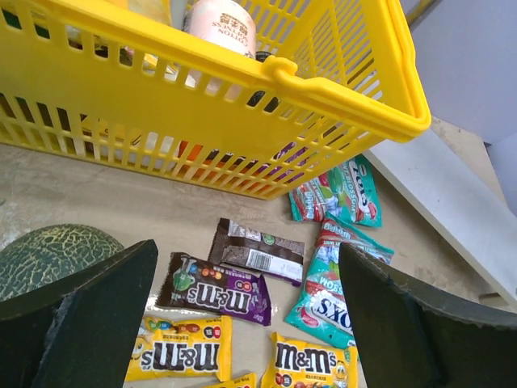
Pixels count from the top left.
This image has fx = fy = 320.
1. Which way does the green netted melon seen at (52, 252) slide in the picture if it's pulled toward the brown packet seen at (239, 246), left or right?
right
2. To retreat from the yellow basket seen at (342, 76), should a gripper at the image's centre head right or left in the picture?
left
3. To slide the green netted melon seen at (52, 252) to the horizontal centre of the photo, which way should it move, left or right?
right
